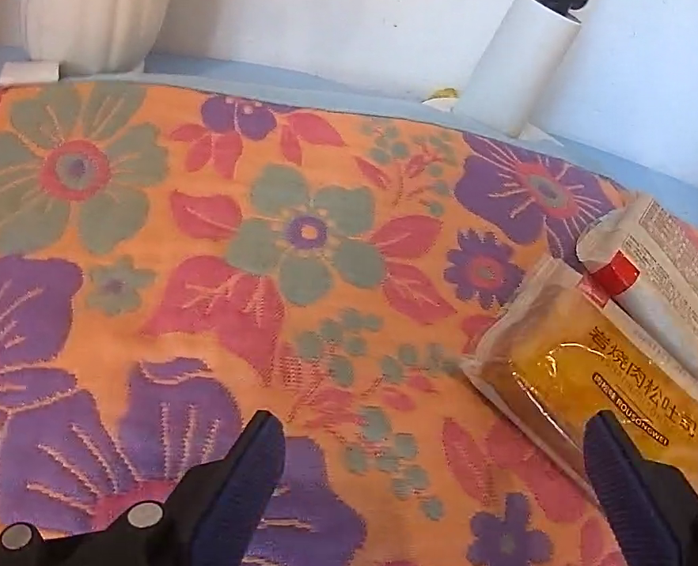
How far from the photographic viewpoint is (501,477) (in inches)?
6.04

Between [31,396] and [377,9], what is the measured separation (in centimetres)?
30.7

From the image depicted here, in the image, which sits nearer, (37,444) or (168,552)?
(168,552)

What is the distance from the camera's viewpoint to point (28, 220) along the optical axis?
16.6 centimetres

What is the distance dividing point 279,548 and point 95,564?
0.217ft

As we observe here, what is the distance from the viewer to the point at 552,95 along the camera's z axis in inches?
14.48

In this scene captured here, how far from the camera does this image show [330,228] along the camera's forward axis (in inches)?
8.34

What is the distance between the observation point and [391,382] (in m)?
0.169

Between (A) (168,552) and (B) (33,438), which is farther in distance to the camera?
(B) (33,438)

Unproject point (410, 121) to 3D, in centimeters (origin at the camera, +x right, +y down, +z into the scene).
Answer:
(3.2, -9.1, 26.2)

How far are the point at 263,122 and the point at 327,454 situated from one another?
0.167 meters

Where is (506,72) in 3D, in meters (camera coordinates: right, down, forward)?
(0.093, -0.132, 0.271)

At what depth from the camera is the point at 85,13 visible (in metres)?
0.195

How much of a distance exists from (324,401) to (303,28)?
0.264 m

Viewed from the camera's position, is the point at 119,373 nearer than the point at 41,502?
No

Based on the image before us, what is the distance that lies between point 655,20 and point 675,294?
0.262 metres

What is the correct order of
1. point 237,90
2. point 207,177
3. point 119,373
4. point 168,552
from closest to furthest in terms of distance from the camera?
1. point 168,552
2. point 119,373
3. point 207,177
4. point 237,90

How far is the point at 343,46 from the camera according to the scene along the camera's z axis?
12.67 inches

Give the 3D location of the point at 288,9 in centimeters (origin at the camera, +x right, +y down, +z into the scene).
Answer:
(-4.8, -18.5, 29.5)

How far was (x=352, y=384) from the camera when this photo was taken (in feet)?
0.539

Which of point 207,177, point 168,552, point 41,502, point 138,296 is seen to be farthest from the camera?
point 207,177

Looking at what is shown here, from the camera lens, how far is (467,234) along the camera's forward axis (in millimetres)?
227

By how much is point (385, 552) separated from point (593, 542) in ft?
0.260
